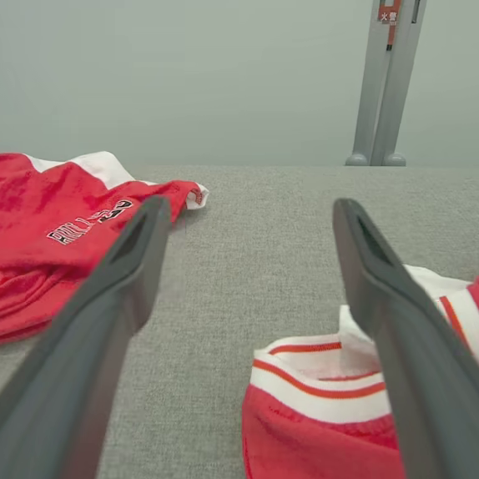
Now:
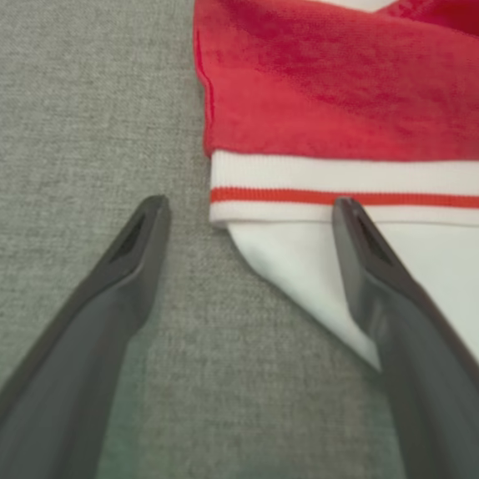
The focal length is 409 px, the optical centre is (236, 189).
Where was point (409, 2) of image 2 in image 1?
[386, 428]
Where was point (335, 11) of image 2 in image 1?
[337, 437]
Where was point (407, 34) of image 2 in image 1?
[387, 459]
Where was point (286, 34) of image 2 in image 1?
[307, 450]
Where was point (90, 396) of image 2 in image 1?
on the gripper
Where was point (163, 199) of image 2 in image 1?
out of view
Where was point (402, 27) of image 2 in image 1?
[383, 453]
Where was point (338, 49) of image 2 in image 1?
[343, 465]
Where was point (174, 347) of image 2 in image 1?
out of view
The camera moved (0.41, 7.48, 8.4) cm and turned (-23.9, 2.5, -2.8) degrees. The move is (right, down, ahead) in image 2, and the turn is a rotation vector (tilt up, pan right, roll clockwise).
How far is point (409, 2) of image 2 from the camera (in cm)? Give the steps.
Same point in image 1: (386, 428)
Lens distortion: small
Without the rotation = (386, 428) rotated by (23.9, -2.5, 2.8) degrees = (341, 239)
Disparity in y = 239 - 2 = 237 px
Pixels from centre = 239 - 189 = 50 px
Depth = (focal length * move down - pixels from centre * move ahead) / disparity = (409 * 7.48 - 50 * 8.4) / 237 = (3059.32 - 420) / 237 = 2639.32 / 237 = 11.1 cm
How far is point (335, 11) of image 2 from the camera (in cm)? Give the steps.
Same point in image 1: (337, 437)
Lens distortion: small
Without the rotation = (337, 437) rotated by (23.9, -2.5, 2.8) degrees = (299, 244)
Disparity in y = 244 - 11 = 233 px
Pixels from centre = 244 - 189 = 55 px
Depth = (focal length * move down - pixels from centre * move ahead) / disparity = (409 * 7.48 - 55 * 8.4) / 233 = (3059.32 - 462) / 233 = 2597.32 / 233 = 11.1 cm
